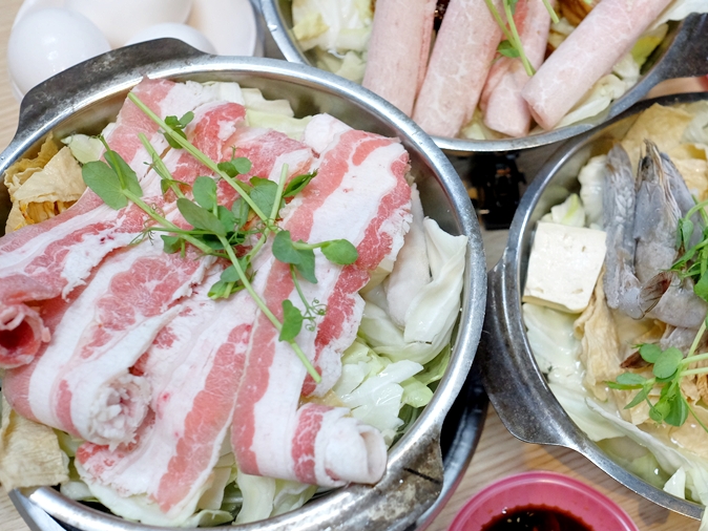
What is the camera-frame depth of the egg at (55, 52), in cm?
42.6
